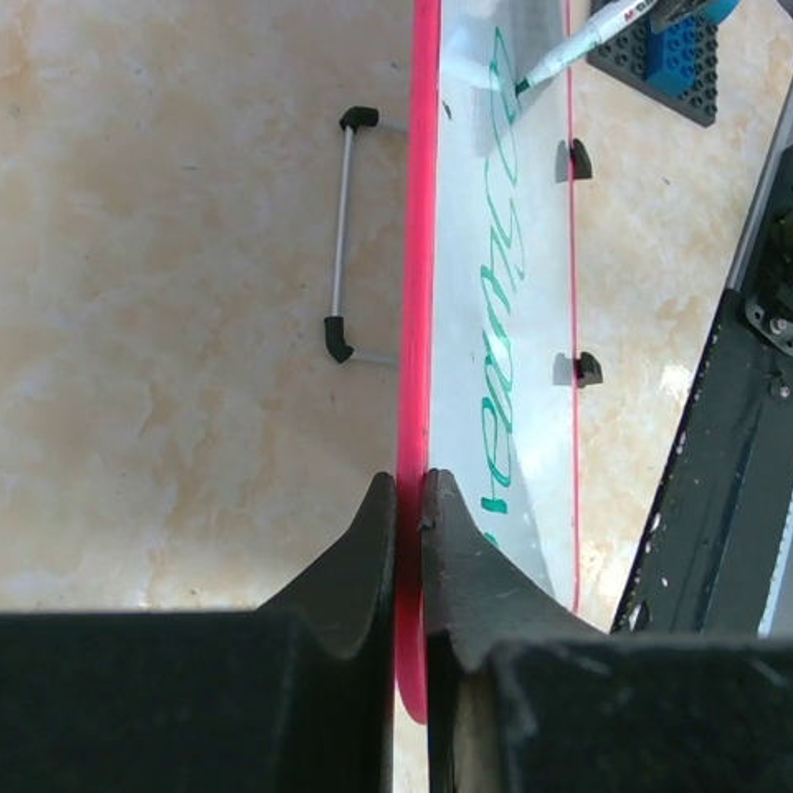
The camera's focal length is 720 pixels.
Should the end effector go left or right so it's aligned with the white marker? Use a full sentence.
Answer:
For alignment with the white marker, the direction of travel is right.
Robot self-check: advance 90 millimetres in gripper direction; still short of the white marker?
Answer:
yes
